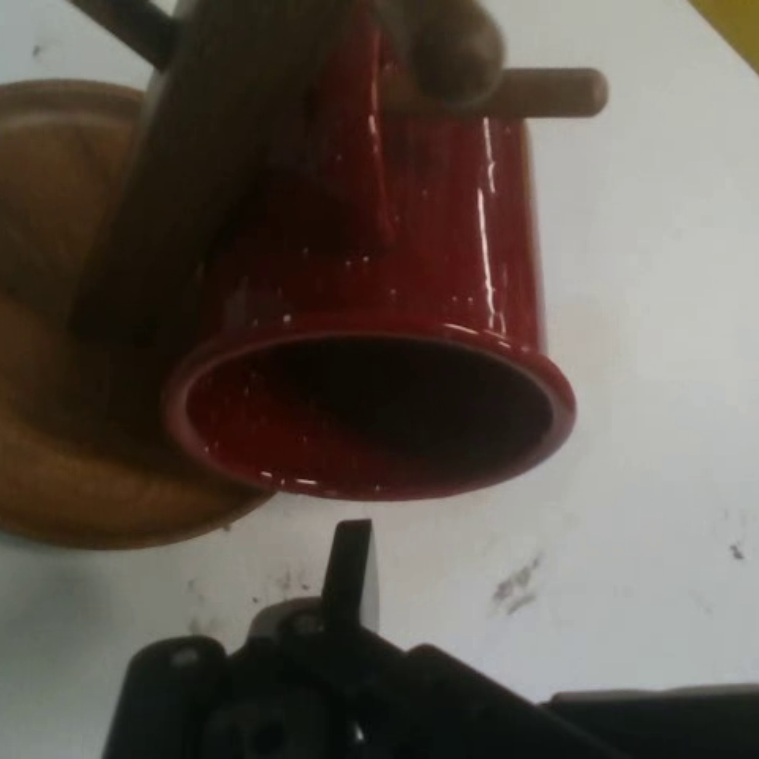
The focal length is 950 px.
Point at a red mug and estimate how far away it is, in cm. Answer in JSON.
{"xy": [369, 364], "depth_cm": 29.7}
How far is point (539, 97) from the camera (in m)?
0.186
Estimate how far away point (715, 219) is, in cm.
44.3
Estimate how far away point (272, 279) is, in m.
0.209
